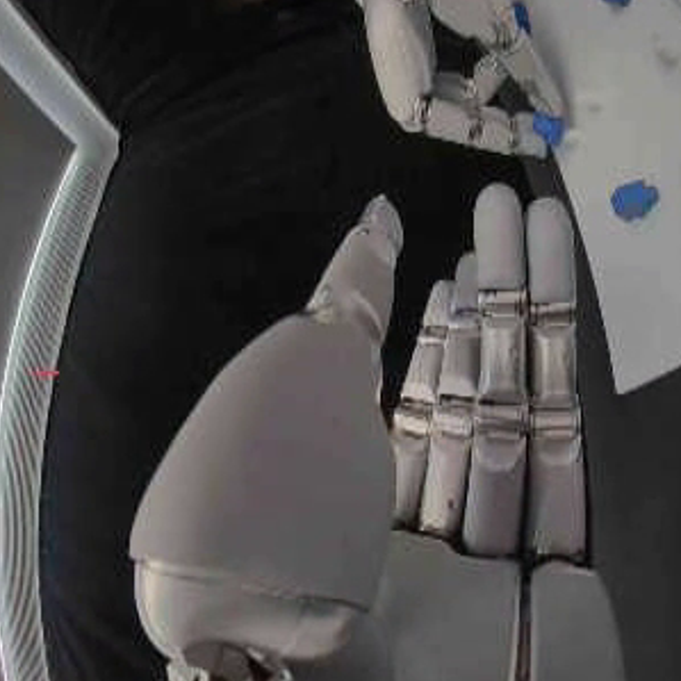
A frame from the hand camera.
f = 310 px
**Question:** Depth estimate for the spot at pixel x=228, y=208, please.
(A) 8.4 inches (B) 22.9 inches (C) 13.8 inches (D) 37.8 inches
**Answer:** (D)

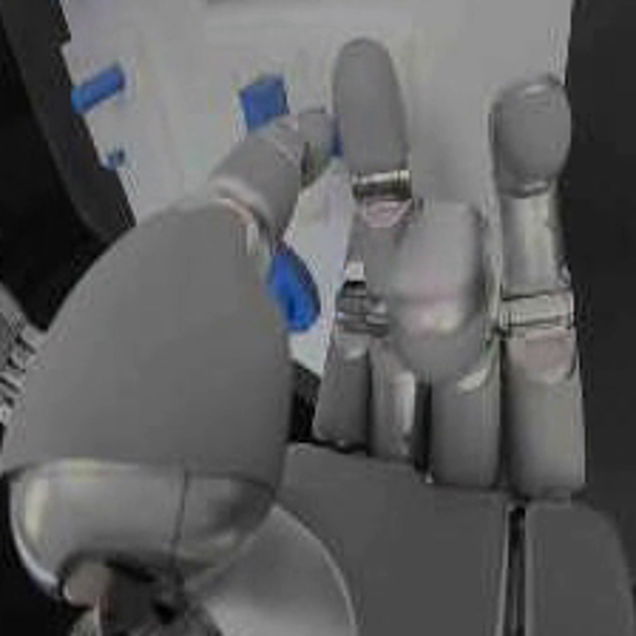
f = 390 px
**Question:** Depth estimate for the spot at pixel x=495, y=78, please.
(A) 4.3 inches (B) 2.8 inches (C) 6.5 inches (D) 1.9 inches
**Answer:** (A)

